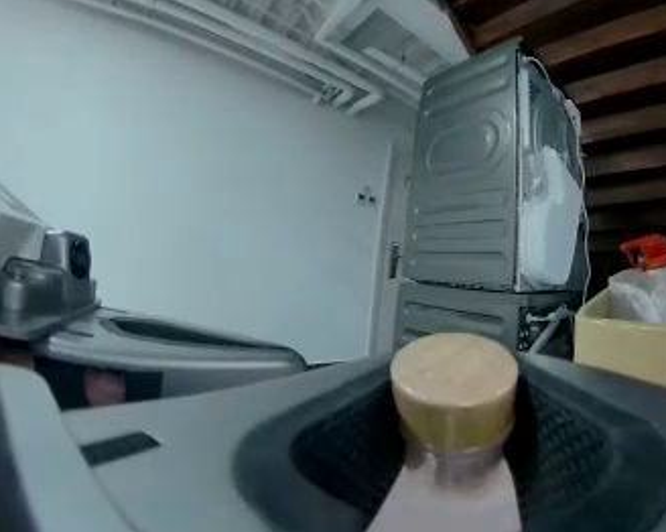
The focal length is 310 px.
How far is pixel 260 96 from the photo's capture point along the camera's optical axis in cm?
227.5

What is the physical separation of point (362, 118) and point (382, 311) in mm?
1782

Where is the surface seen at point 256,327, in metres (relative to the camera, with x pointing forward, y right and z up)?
(2.448, -0.568, -0.457)

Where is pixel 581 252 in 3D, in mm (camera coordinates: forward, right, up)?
(804, 811, 9)

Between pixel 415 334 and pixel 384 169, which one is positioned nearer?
pixel 415 334

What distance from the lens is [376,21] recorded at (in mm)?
1658

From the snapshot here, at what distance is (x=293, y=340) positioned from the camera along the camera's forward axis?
101.35 inches

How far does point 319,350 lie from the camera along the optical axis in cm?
266.9

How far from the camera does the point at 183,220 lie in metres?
2.17

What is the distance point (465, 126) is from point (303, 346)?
2.16 m

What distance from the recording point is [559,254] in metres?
0.71

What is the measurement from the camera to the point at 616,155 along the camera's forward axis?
1.27 metres

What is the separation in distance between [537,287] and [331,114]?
232.6 cm

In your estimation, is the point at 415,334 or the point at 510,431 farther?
the point at 415,334

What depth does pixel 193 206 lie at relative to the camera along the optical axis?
2186 mm

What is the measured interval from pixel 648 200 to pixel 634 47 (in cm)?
105.2

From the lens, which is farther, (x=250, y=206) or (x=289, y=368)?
(x=250, y=206)
